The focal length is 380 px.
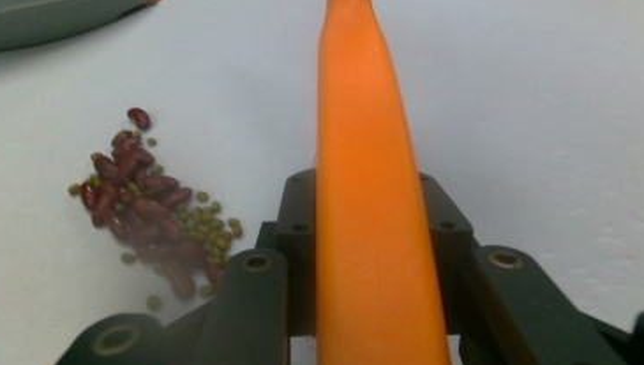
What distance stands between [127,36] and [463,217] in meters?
0.258

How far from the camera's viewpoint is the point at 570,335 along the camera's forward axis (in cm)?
5.2

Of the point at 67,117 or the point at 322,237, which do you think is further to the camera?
the point at 67,117

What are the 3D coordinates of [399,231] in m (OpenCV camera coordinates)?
(0.016, 0.010, 0.077)

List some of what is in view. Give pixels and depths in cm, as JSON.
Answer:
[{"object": "orange handle", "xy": [364, 186], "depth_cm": 8.3}]

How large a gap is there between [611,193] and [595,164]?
1.6 centimetres

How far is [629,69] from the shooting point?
0.214 meters

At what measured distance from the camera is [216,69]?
22.7cm

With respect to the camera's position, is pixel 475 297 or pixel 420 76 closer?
pixel 475 297

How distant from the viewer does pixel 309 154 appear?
0.181 metres

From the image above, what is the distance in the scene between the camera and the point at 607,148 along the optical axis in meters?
0.178

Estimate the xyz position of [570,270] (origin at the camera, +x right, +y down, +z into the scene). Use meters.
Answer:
(0.092, 0.032, 0.141)

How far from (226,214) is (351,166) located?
0.297 feet

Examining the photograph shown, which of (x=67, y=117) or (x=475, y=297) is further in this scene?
(x=67, y=117)

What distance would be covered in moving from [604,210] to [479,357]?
0.412 feet

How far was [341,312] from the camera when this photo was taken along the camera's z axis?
2.66 inches

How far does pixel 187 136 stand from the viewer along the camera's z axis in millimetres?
192

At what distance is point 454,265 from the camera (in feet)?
0.261
